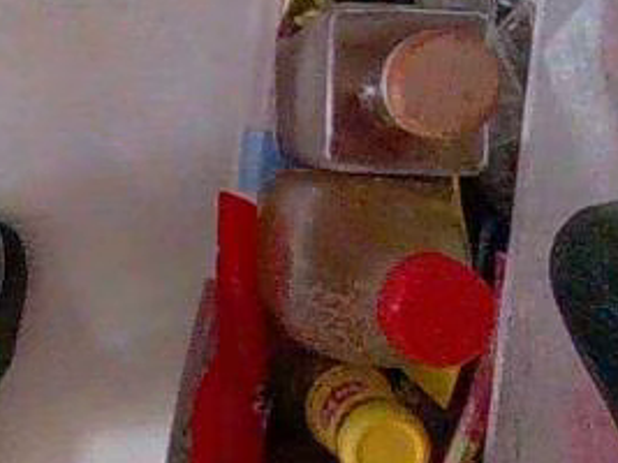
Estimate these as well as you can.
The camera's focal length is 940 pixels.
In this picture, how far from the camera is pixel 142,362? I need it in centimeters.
66.9 centimeters.

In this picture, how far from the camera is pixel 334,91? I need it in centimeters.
36.3 centimeters.

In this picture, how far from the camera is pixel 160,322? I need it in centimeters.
66.6 centimeters.

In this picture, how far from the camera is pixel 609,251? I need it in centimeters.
9.6 centimeters.

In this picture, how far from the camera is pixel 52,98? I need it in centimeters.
62.4 centimeters.

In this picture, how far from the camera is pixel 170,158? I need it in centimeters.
64.8 centimeters.

